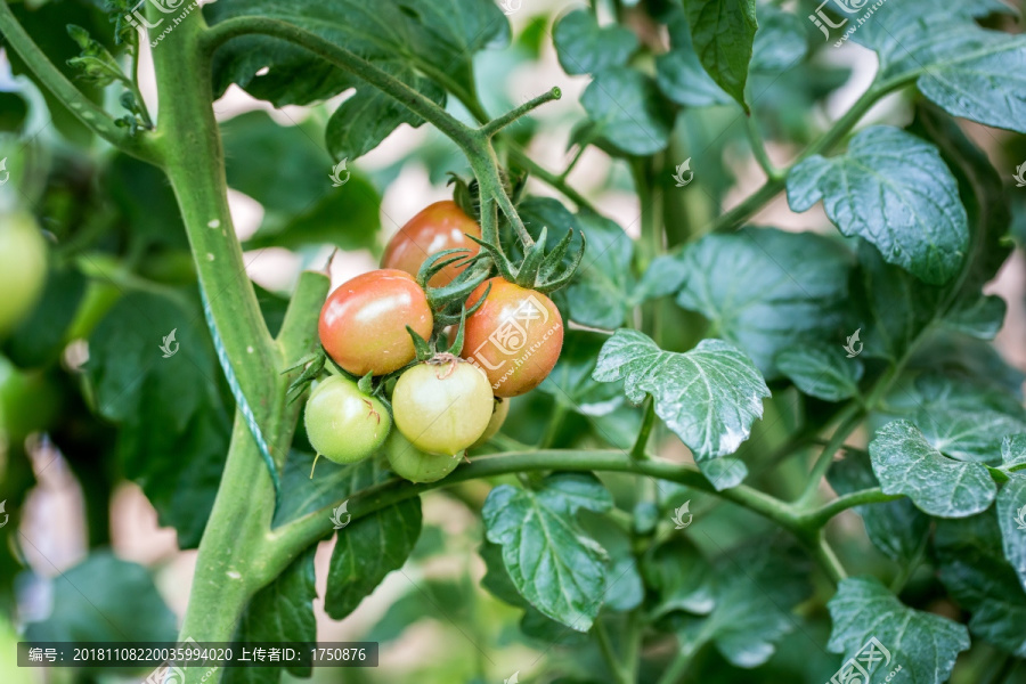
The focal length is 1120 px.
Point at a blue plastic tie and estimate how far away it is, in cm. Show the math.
Pixel: (241, 395)
Edge pixels: (200, 283), (275, 506)
Size in pixels = sqrt((275 - 200)**2 + (506 - 283)**2) = 235 px
Actual size ~ 6.8 cm
Depth = focal length * actual size / size in pixels = 1120 * 6.8 / 235 = 32.4 cm
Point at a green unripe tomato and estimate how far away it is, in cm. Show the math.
Pixel: (442, 405)
Edge pixels: (396, 416), (490, 393)
Size in pixels = sqrt((490 - 396)**2 + (416 - 393)**2) = 97 px
Actual size ~ 2.6 cm
Depth = focal length * actual size / size in pixels = 1120 * 2.6 / 97 = 30.0 cm
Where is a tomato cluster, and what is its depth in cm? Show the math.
Pixel: (425, 380)
Edge pixels: (339, 462), (498, 277)
Size in pixels = sqrt((498 - 339)**2 + (462 - 277)**2) = 244 px
Actual size ~ 6.5 cm
Depth = focal length * actual size / size in pixels = 1120 * 6.5 / 244 = 29.8 cm
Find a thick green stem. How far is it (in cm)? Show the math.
Pixel: (522, 463)
Edge pixels: (271, 536), (778, 499)
Size in pixels = sqrt((778 - 271)**2 + (536 - 499)**2) = 508 px
Actual size ~ 15.4 cm
Depth = focal length * actual size / size in pixels = 1120 * 15.4 / 508 = 34.0 cm
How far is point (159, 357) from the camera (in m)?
0.443
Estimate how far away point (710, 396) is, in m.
0.300
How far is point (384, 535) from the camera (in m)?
0.348
